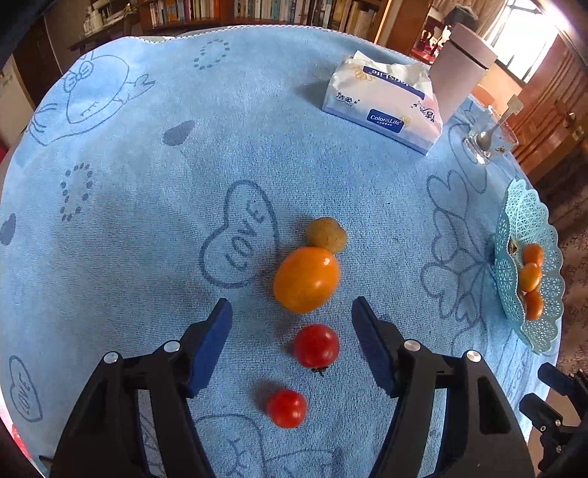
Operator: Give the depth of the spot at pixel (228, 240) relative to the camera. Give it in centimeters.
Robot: Roughly 15.6 cm from the viewpoint.
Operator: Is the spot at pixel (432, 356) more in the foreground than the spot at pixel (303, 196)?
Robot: yes
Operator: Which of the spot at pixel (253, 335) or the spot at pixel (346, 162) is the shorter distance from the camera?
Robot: The spot at pixel (253, 335) is closer to the camera.
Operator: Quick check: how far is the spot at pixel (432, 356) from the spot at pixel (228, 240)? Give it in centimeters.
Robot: I get 14.0 cm.
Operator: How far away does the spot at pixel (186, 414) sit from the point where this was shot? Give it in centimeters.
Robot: The camera is 4.6 cm from the spot at pixel (186, 414).
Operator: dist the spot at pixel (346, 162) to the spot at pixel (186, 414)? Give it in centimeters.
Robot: 20.4 cm
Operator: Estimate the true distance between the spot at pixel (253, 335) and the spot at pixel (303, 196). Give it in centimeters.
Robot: approx 10.9 cm
